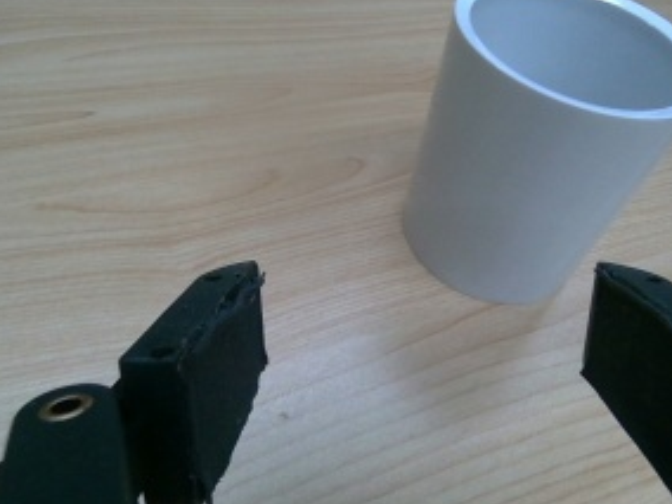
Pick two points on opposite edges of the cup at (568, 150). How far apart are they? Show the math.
Actual size: about 7.5 cm
Edge pixels: (429, 116), (649, 170)
Size in pixels = sqrt((649 - 429)^2 + (170 - 116)^2) = 227 px
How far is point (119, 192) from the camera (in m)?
0.220
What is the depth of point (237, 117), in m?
0.262
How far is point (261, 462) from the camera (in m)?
0.163
